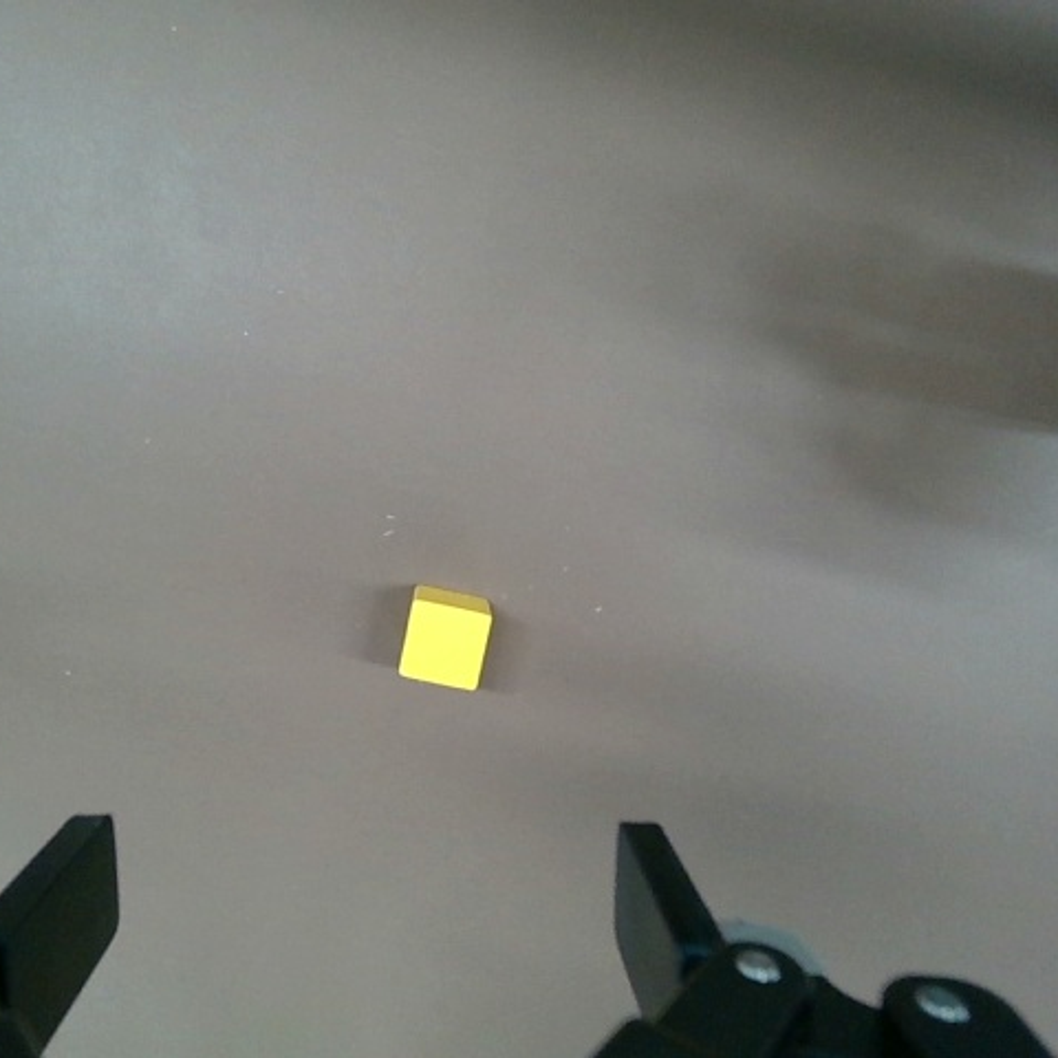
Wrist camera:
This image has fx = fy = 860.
Before I pick it up, is the yellow block near [448, 629] wider than 9 cm?
No.

